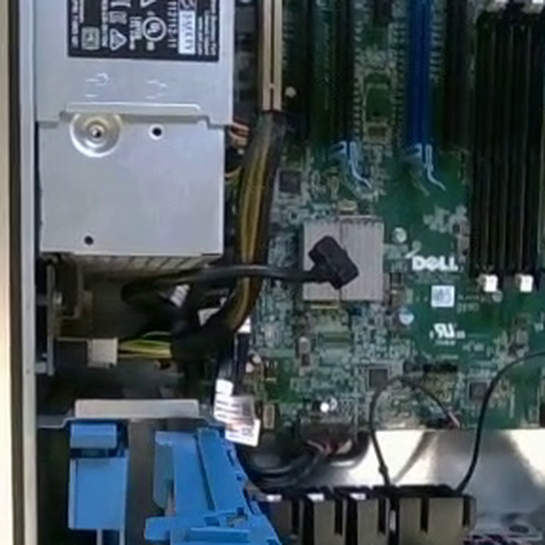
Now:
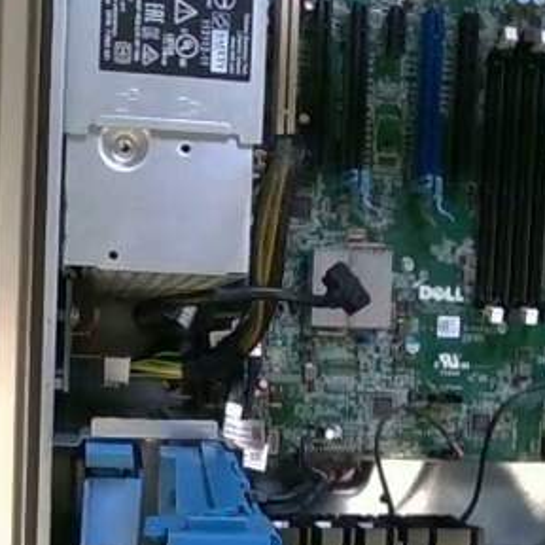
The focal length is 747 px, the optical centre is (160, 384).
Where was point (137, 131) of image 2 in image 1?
[108, 116]
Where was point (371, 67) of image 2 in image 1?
[359, 36]
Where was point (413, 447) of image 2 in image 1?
[410, 418]
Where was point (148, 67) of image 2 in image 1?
[116, 51]
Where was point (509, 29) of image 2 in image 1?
out of view
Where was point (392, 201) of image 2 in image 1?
[383, 172]
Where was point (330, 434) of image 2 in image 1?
[325, 407]
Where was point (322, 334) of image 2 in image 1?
[315, 307]
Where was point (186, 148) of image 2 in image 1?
[157, 131]
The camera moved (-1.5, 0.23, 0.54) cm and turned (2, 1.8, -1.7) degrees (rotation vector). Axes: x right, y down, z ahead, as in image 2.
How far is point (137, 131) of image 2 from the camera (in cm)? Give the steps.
Match in image 1: (108, 116)
Lens distortion: small
Corrected for the turn = (108, 116) rotated by (-2, -1.8, 1.7) degrees = (93, 143)
Parallax in x = 93 - 137 = -44 px
Pixels from centre = 93 - 160 = -67 px
Depth = (focal length × move right - pixels from centre × move ahead) / parallax = (747 × (-1.5) - (-67) × 0.54) / (-44) = (-1120.5 - (-36.18)) / (-44) = -1084.32 / (-44) = 24.6 cm
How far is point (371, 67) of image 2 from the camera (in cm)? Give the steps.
Match in image 1: (359, 36)
Lens distortion: small
Corrected for the turn = (359, 36) rotated by (-2, -1.8, 1.7) degrees = (341, 75)
Parallax in x = 341 - 371 = -30 px
Pixels from centre = 341 - 160 = 181 px
Depth = (focal length × move right - pixels from centre × move ahead) / parallax = (747 × (-1.5) - 181 × 0.54) / (-30) = (-1120.5 - 97.74) / (-30) = -1218.24 / (-30) = 40.6 cm
